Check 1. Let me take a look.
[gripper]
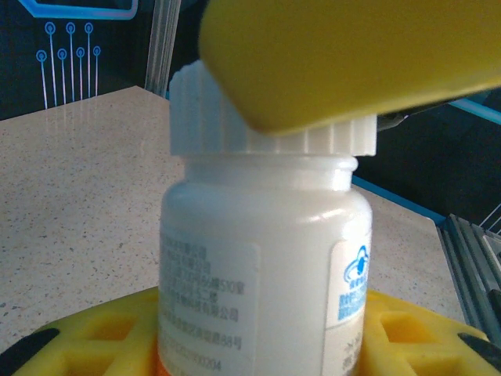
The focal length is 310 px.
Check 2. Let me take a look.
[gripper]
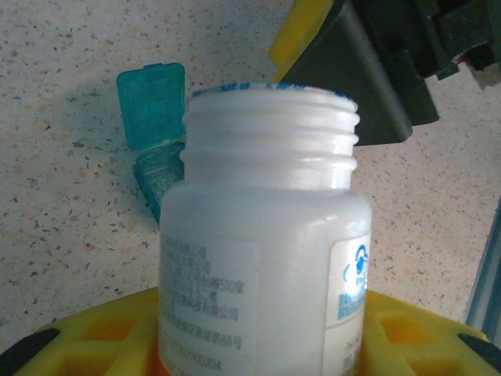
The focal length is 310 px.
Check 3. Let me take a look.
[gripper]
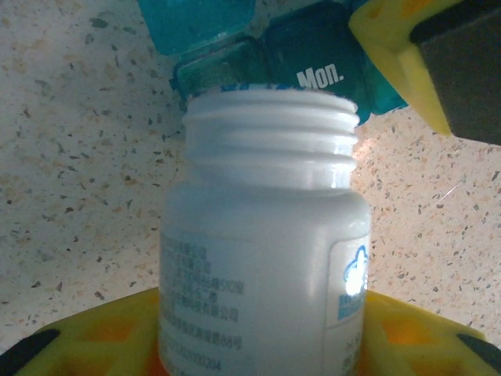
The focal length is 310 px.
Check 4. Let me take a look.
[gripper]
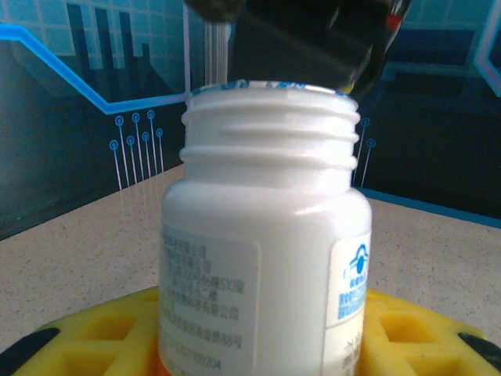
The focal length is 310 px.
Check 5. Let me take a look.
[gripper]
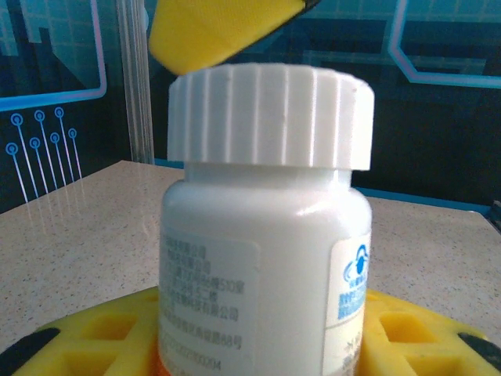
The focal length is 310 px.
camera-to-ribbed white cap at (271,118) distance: 51 millimetres
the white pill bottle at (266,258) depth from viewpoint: 51 millimetres
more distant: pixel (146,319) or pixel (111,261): pixel (111,261)
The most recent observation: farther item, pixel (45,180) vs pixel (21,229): pixel (45,180)
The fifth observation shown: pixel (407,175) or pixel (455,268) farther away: pixel (407,175)
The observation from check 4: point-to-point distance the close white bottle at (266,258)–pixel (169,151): 640 millimetres
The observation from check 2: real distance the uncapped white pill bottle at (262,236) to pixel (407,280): 197 millimetres
